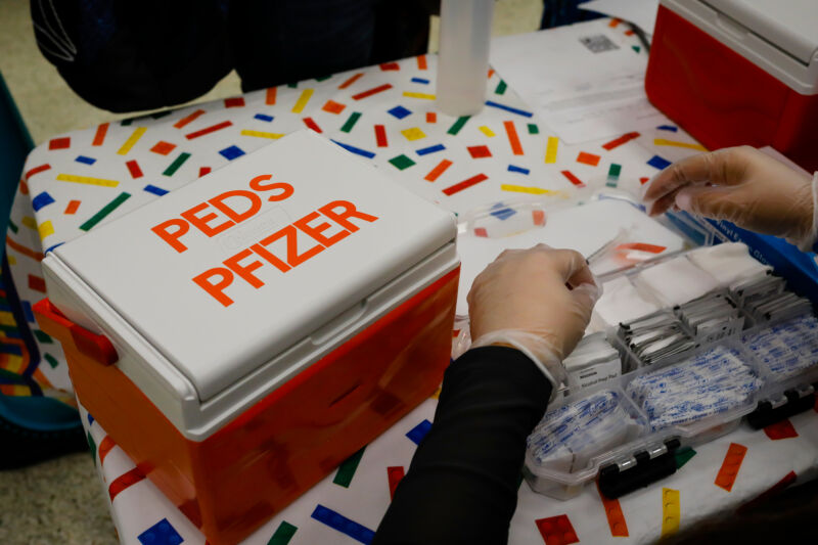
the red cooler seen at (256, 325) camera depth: 74 cm
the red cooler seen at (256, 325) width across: 30 cm
